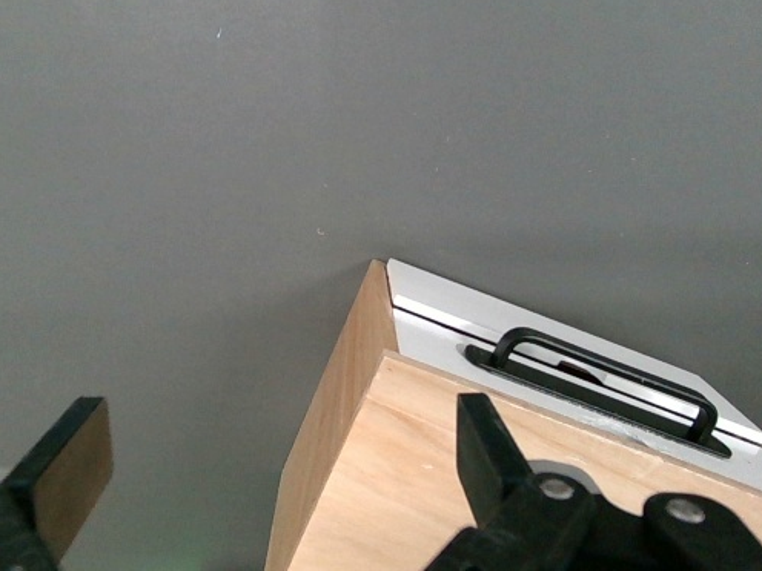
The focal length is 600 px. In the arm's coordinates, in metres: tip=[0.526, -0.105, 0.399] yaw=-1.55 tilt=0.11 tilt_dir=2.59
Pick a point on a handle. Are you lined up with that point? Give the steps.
Handle: at (702, 425)
Spot straight below the gripper: (336, 198)
Error right in the picture ~ 0.264 m
Error up in the picture ~ -0.143 m
Picture right, in the arm's axes = (cos(yaw), sin(yaw)) = (cos(-1.55), sin(-1.55)) = (0.021, -1.000)
Picture up, in the arm's axes = (-sin(yaw), cos(yaw)) = (1.000, 0.021)
Move = error right * picture right + error up * picture up = 0.264 * (0.021, -1.000) + (-0.143) * (1.000, 0.021) = (-0.137, -0.267) m
Goal = tip + move = (0.526, -0.105) + (-0.137, -0.267) = (0.389, -0.372) m
Length of the move = sqrt((-0.137)**2 + (-0.267)**2) = 0.300 m
Lined up (within 0.02 m)? 0.300 >= 0.02, so no
